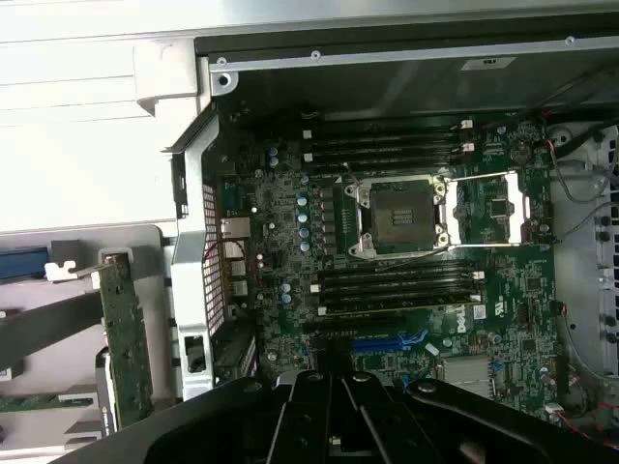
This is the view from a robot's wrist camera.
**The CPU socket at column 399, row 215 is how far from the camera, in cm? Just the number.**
35.1

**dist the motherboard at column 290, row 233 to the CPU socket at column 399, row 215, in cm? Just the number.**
10.2

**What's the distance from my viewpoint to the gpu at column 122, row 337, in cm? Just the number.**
30.5

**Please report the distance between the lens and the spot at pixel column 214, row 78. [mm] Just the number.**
202

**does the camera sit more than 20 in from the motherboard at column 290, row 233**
No

